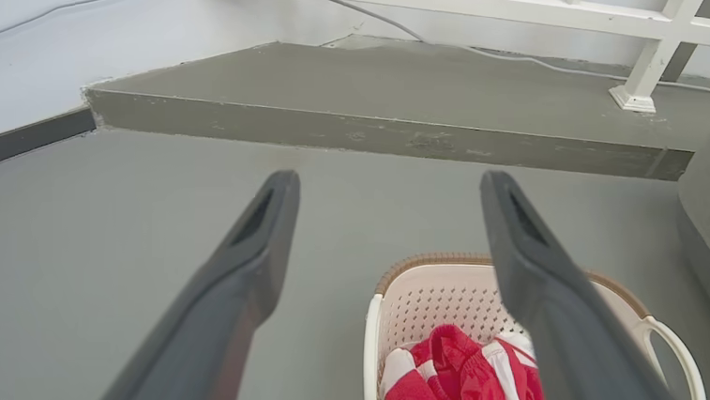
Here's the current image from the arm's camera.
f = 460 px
depth at the point at column 231, row 118 = 75.9 cm
sensor-to-point at column 362, row 273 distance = 62.0 cm
foreground pick, the point at column 415, row 340 vs the point at column 618, row 91 = the point at column 415, row 340
depth order the point at column 475, row 96 vs the point at column 331, row 292 - farther = the point at column 475, row 96
the point at column 331, row 292 → the point at column 415, row 340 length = 13.3 cm
lens-to-point at column 544, row 305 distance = 7.5 cm
